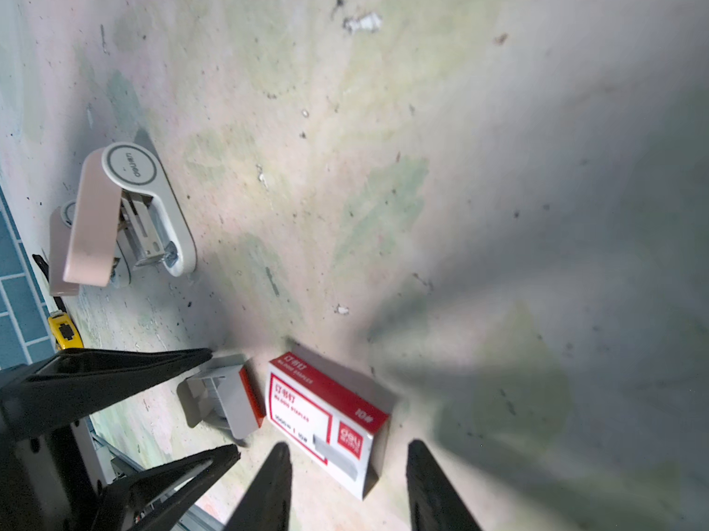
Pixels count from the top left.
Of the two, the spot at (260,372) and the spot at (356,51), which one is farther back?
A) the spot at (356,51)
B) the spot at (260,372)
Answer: B
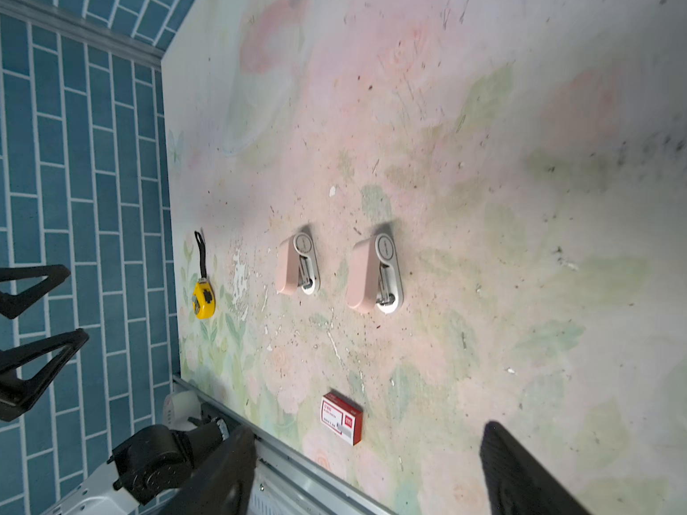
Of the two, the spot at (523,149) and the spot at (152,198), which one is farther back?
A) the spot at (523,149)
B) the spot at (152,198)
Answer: B
